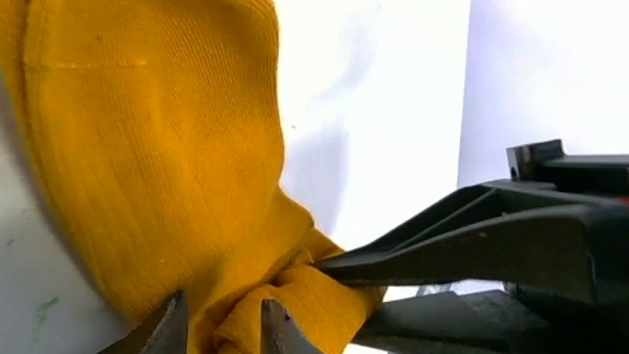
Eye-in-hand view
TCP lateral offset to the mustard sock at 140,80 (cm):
left 1.8
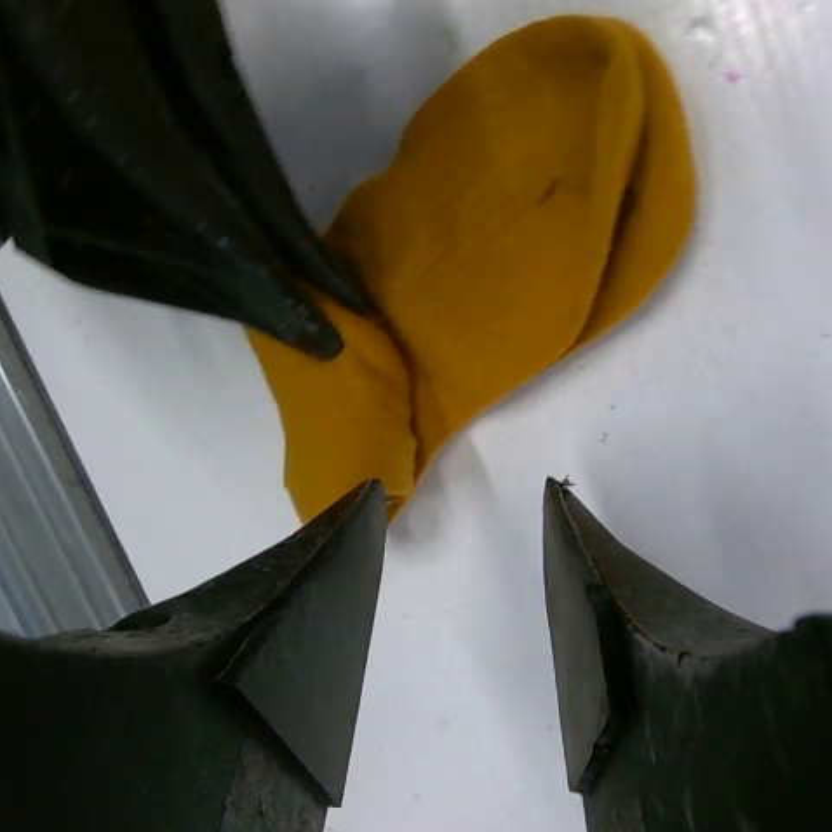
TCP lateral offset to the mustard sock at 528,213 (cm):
right 1.7
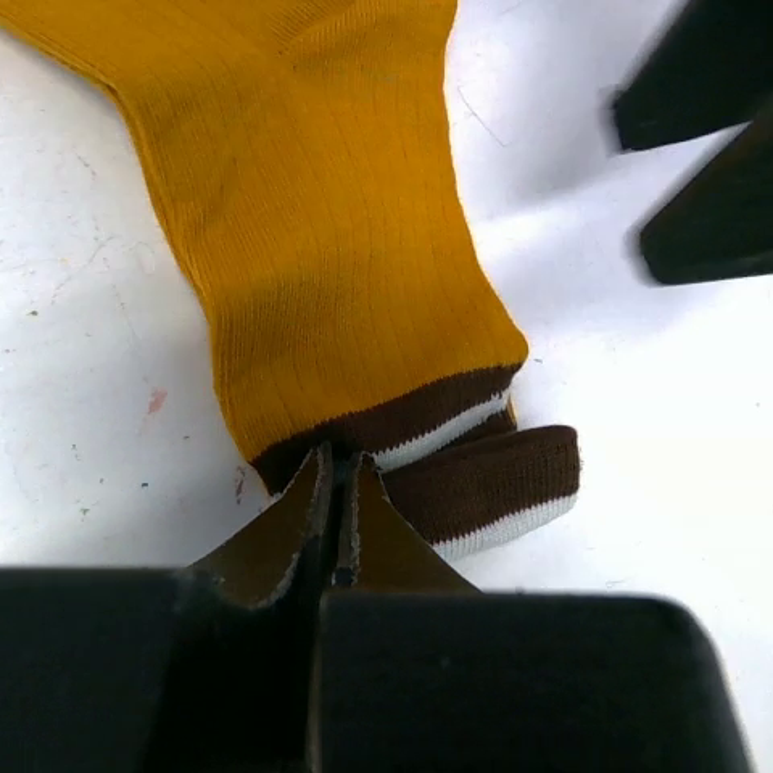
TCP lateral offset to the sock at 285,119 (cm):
left 1.5
